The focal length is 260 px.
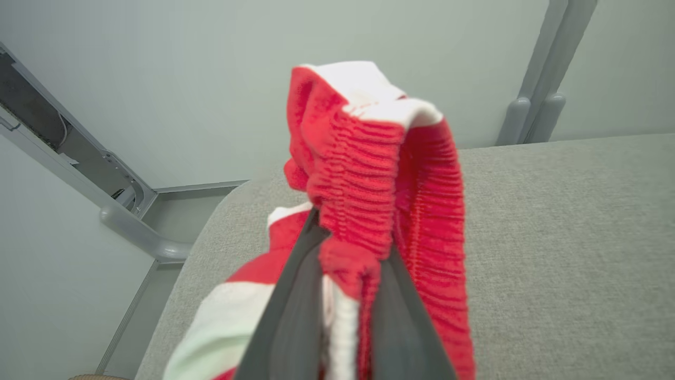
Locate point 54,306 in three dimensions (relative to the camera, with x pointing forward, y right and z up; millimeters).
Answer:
(404, -479, -214)

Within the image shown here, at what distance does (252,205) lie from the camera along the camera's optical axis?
0.981 feet

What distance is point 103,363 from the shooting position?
0.463m

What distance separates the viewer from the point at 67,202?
42.7 cm

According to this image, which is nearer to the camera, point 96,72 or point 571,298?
point 571,298

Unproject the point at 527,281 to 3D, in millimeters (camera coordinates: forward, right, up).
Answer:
(173, 132, -70)

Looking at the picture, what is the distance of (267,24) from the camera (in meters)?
0.433

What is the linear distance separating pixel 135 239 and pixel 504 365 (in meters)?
0.671

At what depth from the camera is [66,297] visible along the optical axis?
1.385 feet

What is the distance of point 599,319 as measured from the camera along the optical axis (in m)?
0.148

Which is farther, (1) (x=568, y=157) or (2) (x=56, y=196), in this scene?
(2) (x=56, y=196)

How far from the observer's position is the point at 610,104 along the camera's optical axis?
0.478 meters

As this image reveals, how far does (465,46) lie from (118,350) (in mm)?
871

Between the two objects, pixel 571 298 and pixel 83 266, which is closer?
pixel 571 298

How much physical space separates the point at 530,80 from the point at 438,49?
19.1 cm

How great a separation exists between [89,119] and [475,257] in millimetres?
787

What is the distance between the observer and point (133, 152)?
624 mm

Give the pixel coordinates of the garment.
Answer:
(369, 158)
